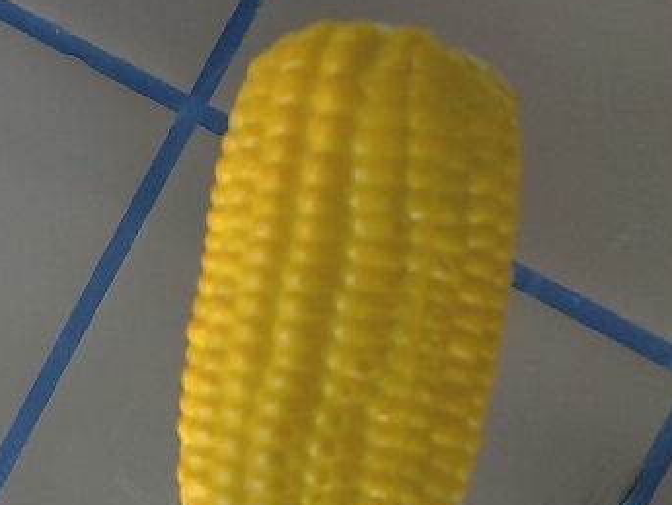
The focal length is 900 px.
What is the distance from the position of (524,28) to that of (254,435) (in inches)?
11.59

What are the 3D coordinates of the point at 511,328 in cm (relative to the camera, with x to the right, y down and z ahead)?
(7.2, 3.1, 38.0)

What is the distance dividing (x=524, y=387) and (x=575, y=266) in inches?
2.10

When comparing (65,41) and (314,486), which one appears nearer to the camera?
(314,486)

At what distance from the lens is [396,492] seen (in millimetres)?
135

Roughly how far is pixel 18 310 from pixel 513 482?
22.5 cm

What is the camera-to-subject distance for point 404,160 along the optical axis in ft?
0.45

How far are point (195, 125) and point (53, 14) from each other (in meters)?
0.09

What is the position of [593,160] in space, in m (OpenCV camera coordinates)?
(0.104, -0.037, 0.384)

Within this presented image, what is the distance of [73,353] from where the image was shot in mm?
389

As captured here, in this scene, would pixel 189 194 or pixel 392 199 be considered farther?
pixel 189 194

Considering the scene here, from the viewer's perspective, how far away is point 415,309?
0.14 m

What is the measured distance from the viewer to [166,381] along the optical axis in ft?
1.27

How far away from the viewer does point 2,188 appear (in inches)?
15.64

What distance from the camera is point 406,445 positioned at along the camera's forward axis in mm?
135

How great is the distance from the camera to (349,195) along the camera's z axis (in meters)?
0.14

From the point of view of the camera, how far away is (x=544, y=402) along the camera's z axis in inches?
14.83

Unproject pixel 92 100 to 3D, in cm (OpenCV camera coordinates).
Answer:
(-10.9, -6.8, 39.8)

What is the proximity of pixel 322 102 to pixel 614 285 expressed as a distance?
268mm

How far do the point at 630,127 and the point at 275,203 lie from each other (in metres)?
0.28

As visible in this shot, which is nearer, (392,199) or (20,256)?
(392,199)
